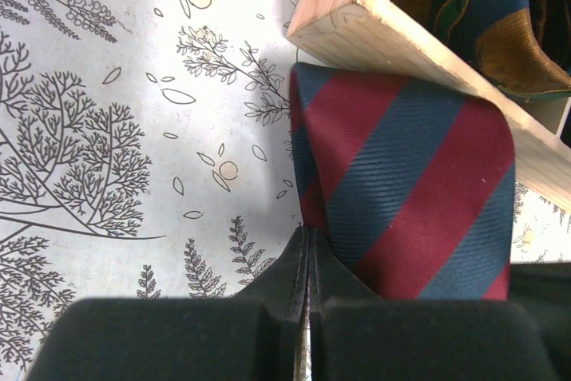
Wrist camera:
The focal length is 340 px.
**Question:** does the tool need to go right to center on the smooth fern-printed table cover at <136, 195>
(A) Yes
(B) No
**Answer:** (B) No

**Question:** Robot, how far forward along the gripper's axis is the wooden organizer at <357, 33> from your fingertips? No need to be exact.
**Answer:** 3 cm

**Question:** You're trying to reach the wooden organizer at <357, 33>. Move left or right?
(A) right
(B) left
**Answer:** (A) right

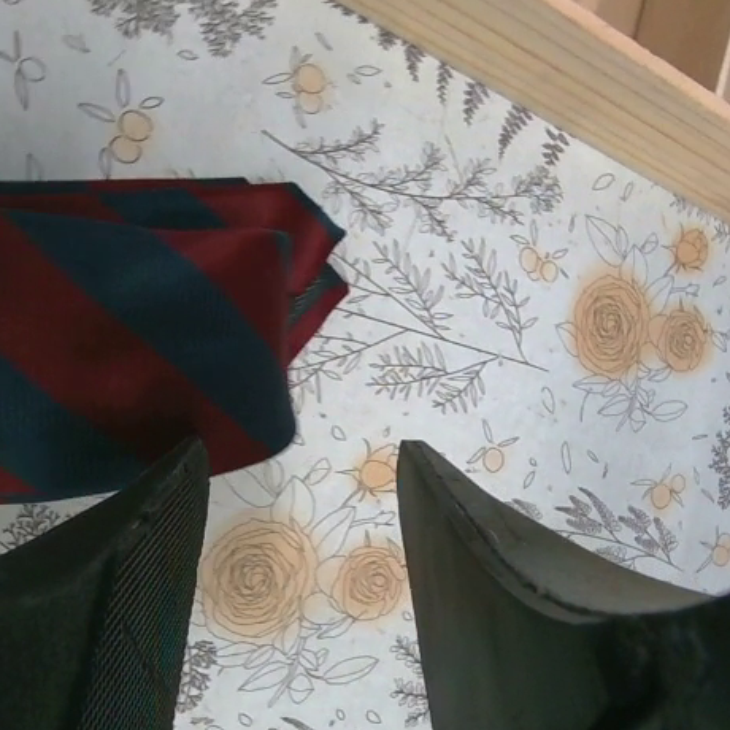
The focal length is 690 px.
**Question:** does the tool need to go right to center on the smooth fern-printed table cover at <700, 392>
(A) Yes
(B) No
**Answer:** (A) Yes

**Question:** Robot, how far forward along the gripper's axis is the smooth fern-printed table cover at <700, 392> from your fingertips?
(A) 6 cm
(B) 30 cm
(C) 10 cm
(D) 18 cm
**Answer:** (C) 10 cm

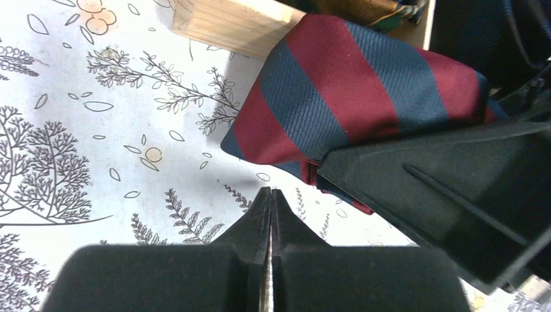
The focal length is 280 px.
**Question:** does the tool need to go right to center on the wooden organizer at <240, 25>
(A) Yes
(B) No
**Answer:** (B) No

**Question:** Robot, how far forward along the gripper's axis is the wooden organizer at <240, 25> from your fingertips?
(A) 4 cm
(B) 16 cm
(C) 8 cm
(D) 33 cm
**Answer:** (A) 4 cm

